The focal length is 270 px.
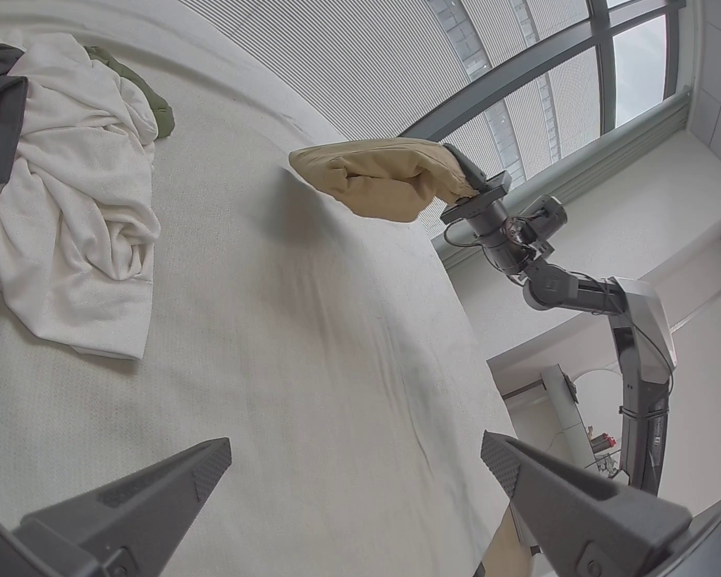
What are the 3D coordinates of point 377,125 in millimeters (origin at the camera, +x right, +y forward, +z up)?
(90, 1262, 831)

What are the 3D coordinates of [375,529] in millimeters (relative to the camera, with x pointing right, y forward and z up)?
(17, 202, -233)

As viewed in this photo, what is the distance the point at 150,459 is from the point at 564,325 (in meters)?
2.234

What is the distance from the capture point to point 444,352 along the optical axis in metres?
0.629

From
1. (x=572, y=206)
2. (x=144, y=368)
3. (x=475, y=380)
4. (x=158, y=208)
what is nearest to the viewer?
(x=144, y=368)

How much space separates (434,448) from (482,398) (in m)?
0.449

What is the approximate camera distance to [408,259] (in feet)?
2.590

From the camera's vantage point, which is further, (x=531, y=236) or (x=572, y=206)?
(x=572, y=206)

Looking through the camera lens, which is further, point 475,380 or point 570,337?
point 570,337

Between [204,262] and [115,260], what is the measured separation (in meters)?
0.086

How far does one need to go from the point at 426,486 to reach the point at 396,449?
8.0 centimetres

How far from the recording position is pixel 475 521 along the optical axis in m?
0.344

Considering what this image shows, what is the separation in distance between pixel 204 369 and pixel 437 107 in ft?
5.075

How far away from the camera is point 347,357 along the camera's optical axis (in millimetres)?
317

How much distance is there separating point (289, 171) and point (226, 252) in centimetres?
26.0

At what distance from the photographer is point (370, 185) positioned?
30.5 cm

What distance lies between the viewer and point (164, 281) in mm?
176

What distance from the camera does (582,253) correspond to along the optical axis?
159.1 cm

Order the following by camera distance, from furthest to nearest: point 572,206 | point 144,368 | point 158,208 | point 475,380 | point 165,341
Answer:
point 572,206, point 475,380, point 158,208, point 165,341, point 144,368

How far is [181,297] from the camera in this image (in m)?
0.184

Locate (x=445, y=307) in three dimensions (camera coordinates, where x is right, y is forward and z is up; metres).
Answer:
(0.289, 0.888, -0.061)

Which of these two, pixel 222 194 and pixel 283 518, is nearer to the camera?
pixel 283 518

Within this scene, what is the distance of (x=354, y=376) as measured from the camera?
0.307 meters
